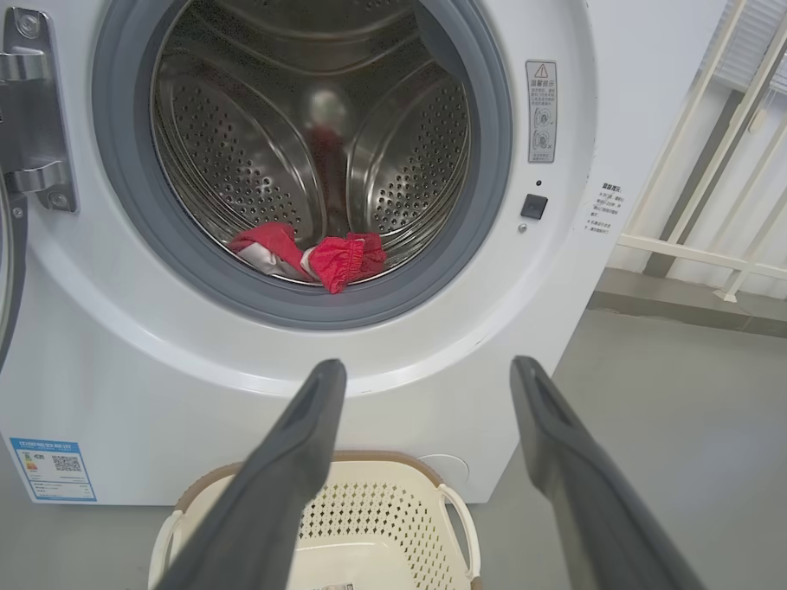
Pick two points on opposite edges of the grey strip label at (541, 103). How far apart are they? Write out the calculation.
True size ≈ 8.0 cm
Endpoints: (541, 60), (541, 163)
Size in pixels = 163 - 60 = 103 px
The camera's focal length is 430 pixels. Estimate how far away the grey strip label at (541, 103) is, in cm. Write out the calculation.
Depth = focal length * true size / size in pixels = 430 * 8.0 / 103 = 33.4 cm
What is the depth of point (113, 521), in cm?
50.4
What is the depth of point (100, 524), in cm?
49.6
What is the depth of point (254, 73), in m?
0.552
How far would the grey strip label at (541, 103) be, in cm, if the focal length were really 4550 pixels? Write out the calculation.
Depth = focal length * true size / size in pixels = 4550 * 8.0 / 103 = 353.4 cm
